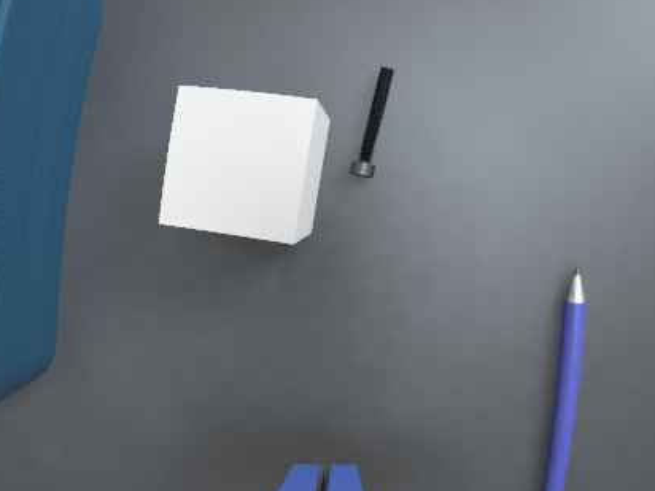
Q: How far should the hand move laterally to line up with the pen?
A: 8.4 cm right
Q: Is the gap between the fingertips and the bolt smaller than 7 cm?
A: no
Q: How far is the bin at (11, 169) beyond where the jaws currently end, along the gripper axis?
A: 2.0 cm
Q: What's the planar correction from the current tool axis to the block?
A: 2.2 cm left; 8.2 cm up
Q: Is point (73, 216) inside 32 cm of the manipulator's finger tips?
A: yes
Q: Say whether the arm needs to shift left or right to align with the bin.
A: left
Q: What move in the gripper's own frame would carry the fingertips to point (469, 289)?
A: 4.7 cm right; 4.1 cm up; 5.4 cm forward
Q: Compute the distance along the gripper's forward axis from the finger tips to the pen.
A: 4.6 cm
